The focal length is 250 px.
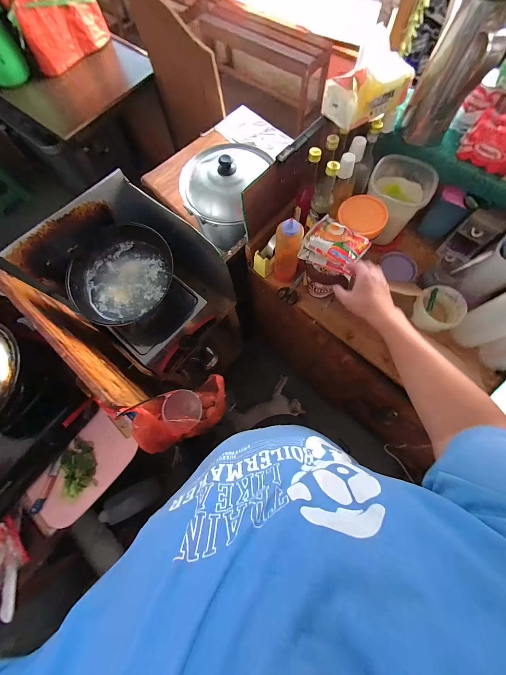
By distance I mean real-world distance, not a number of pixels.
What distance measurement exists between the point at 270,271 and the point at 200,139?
0.795 m

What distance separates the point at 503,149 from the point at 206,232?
813 mm

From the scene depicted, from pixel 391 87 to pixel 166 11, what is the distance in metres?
0.940

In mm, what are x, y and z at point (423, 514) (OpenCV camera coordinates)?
(140, 145, 205)

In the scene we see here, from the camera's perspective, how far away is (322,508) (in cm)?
22.9

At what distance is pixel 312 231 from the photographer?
0.656 m

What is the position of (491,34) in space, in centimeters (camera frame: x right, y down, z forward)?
(43.8, -55.6, 46.0)

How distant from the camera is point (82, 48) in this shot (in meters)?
1.280

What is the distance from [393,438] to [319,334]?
671 mm

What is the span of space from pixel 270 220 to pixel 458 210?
53.1 centimetres

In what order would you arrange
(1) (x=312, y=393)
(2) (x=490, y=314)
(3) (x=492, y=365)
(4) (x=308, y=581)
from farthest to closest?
(1) (x=312, y=393) > (3) (x=492, y=365) > (2) (x=490, y=314) > (4) (x=308, y=581)

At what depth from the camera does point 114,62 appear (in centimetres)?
138.5

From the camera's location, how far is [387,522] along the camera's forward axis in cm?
20.3

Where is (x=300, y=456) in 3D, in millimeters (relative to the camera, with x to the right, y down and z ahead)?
(67, 169, 357)

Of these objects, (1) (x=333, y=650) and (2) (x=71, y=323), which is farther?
(2) (x=71, y=323)

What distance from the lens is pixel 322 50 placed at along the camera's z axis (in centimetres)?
180.0

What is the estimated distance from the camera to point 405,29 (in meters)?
0.583

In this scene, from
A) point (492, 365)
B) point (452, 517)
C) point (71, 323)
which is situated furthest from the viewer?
point (71, 323)

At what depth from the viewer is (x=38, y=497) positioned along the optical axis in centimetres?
72.5

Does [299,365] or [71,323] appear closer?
[71,323]

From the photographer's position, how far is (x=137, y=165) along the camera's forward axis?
72.89 inches

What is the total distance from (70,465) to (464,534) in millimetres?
912

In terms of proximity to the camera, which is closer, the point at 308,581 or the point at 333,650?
the point at 333,650
